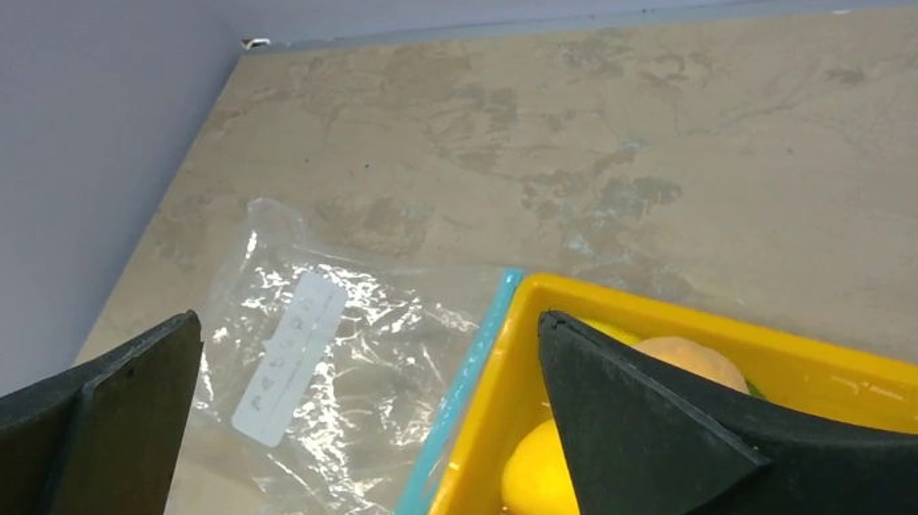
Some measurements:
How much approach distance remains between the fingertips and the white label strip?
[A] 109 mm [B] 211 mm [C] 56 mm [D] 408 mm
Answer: B
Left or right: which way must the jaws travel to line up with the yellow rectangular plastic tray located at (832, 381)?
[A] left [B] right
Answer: B
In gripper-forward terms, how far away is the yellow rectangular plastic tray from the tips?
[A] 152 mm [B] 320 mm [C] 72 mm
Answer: C
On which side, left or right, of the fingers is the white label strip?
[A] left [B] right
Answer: A
